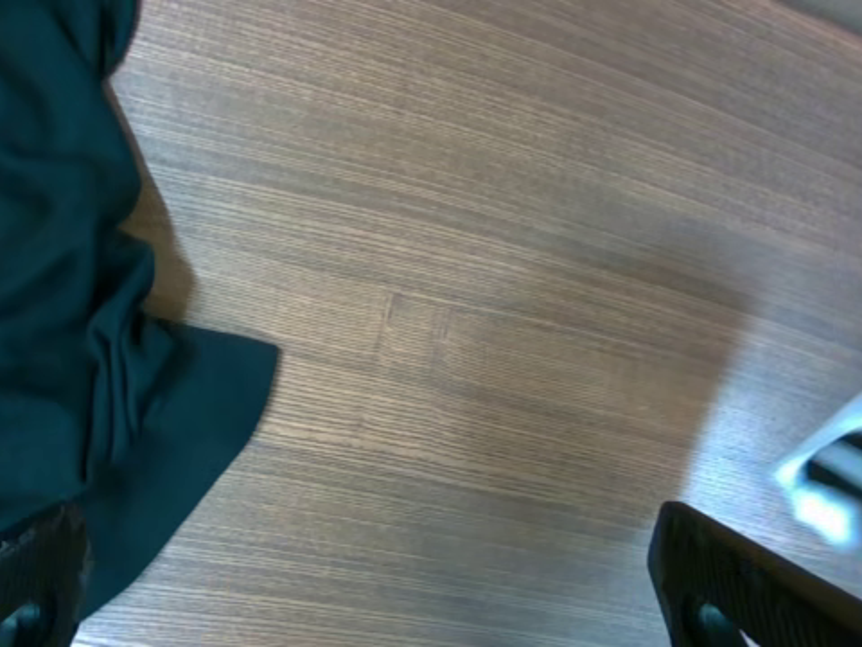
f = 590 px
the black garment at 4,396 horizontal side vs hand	Left.
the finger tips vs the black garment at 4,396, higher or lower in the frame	Lower.
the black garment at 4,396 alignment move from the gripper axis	Left by 16 centimetres, then down by 7 centimetres.
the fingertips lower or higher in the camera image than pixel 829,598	Higher.
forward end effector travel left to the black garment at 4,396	14 centimetres.
